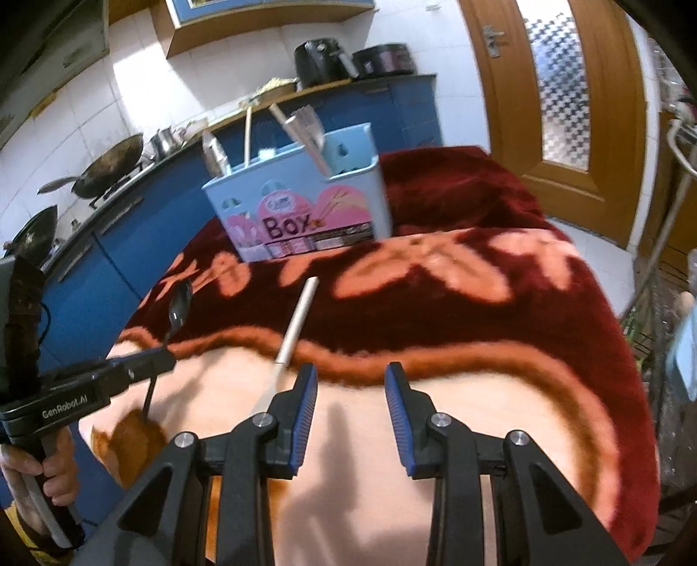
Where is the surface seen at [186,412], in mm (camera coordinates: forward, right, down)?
(171, -130, 88)

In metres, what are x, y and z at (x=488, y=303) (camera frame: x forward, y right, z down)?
(0.166, 0.095, 0.001)

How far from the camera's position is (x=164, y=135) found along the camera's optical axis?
0.721m

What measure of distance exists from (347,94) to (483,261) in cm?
97.0

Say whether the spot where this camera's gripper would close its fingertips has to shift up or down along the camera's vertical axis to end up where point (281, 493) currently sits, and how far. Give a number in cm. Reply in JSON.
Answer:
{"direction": "down", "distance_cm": 6.8}

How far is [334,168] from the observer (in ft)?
0.888

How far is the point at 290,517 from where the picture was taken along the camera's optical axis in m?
0.104

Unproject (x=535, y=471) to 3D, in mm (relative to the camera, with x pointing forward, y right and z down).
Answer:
(51, 53, 49)

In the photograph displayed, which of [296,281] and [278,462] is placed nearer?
[278,462]

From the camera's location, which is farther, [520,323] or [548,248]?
[548,248]

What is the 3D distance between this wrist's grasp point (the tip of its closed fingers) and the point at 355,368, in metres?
0.034

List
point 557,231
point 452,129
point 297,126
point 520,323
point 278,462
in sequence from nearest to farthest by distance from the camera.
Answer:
point 278,462
point 520,323
point 297,126
point 557,231
point 452,129

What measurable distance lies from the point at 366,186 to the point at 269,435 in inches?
8.61

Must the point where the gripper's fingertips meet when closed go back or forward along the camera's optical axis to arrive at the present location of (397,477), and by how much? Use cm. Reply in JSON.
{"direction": "back", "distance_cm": 2.0}

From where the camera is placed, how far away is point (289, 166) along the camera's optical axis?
0.712ft

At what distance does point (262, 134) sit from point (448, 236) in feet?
2.403

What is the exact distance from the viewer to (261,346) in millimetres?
199

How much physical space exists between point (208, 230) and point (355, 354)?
1.453 feet

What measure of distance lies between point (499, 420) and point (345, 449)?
8.3 cm

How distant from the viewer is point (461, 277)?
0.191 m

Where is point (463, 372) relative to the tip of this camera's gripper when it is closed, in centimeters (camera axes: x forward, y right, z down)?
(1.0, 6.4, 0.4)

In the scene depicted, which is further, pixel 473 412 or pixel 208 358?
pixel 208 358

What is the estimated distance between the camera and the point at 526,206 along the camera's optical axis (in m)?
0.239

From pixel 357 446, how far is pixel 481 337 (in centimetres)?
9.8

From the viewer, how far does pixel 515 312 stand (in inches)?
6.04

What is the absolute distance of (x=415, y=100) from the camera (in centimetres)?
102.2

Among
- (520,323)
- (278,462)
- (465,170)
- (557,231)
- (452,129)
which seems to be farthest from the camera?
(452,129)
